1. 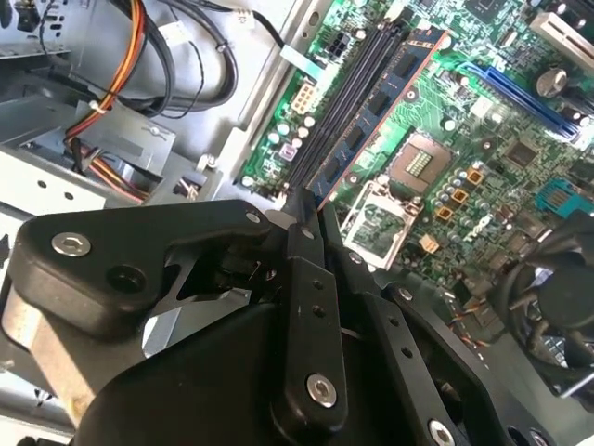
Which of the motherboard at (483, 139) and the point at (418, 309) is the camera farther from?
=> The motherboard at (483, 139) sits farther back.
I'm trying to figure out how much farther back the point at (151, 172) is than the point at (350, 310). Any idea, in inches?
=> Around 7 in deeper.
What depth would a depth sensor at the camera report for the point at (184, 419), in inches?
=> I'd estimate 2 in.
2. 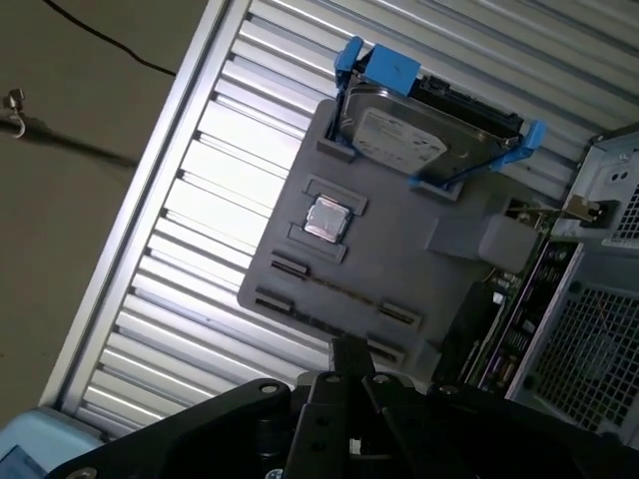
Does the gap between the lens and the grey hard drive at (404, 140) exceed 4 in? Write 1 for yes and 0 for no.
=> 1
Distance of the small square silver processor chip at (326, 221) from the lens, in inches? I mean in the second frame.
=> 14 in or so.
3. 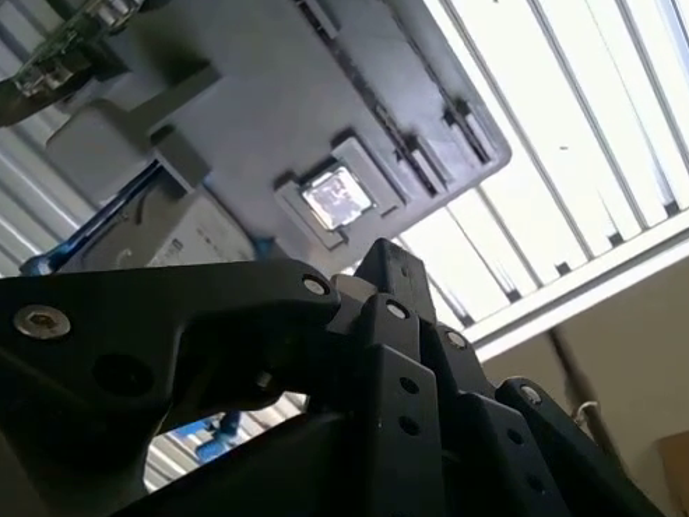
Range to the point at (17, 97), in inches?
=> 10 in.
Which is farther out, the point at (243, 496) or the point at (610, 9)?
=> The point at (610, 9), I'd say.
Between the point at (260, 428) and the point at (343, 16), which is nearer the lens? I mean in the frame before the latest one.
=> The point at (260, 428), I think.
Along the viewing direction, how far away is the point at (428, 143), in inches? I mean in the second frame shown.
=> About 10 in.
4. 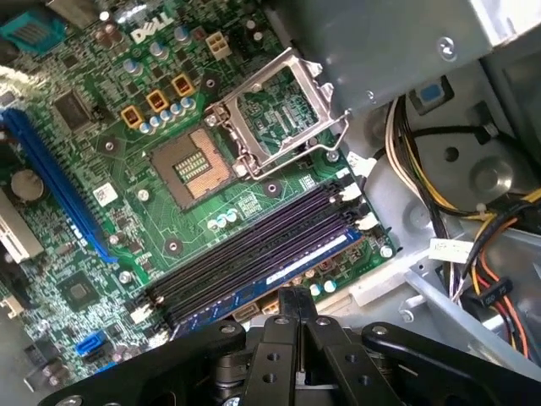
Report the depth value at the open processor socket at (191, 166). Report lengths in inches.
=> It's 8 in away.
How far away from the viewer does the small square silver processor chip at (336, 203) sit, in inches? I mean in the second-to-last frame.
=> Around 14 in.
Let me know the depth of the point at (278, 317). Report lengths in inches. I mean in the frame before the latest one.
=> That's 4 in.
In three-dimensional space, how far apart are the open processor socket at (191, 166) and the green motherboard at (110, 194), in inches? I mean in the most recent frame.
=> Close to 2 in.
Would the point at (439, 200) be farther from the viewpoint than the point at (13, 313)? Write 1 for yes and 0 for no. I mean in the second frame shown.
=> 0
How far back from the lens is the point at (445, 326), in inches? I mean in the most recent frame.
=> That's 9 in.
